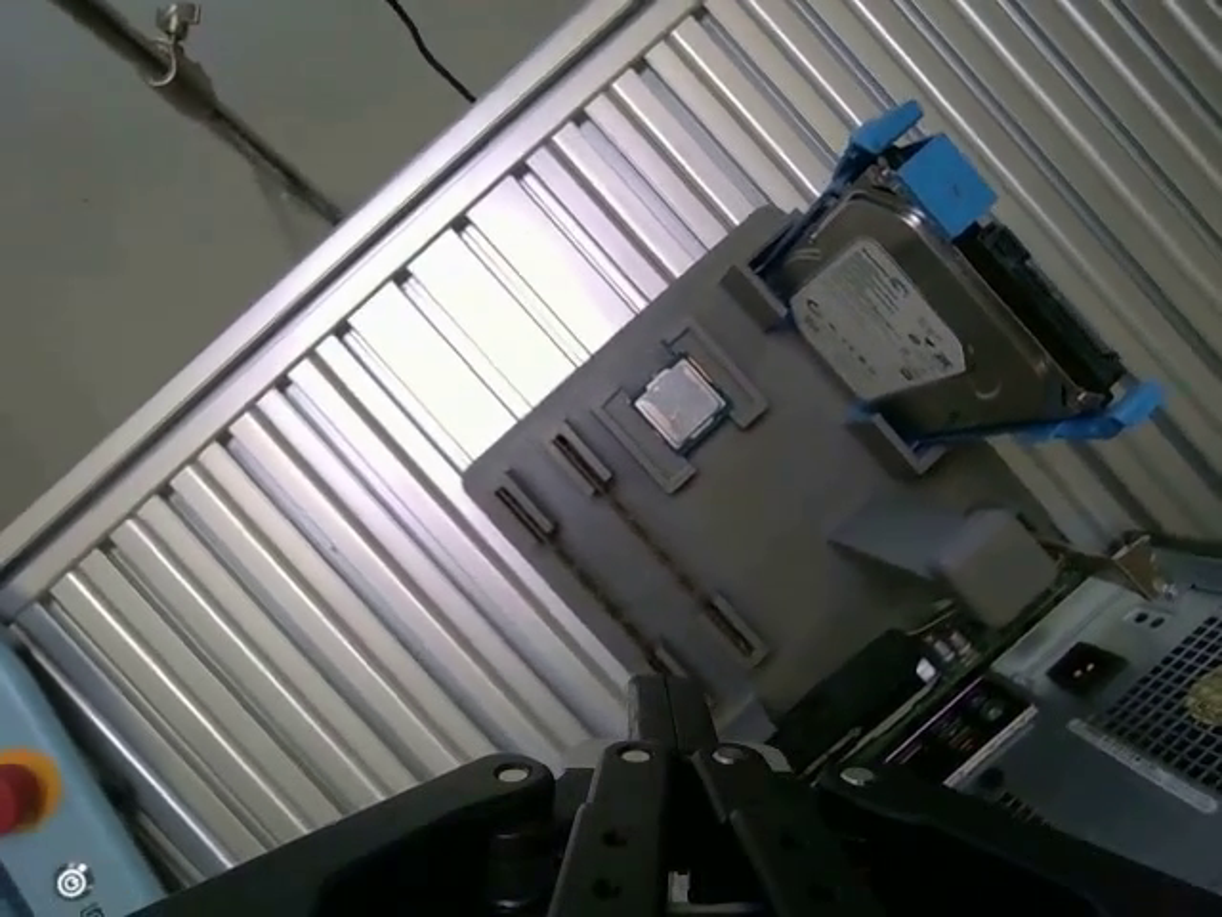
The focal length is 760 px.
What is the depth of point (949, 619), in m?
0.320
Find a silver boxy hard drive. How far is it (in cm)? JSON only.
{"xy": [898, 335], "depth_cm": 28.1}
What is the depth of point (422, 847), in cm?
9.2
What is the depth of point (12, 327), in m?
1.066
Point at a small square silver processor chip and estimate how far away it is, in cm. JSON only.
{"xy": [674, 402], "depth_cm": 35.6}
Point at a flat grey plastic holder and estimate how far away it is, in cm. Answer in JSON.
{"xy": [766, 533], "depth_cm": 36.8}
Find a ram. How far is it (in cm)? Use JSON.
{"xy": [927, 690], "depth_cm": 29.6}
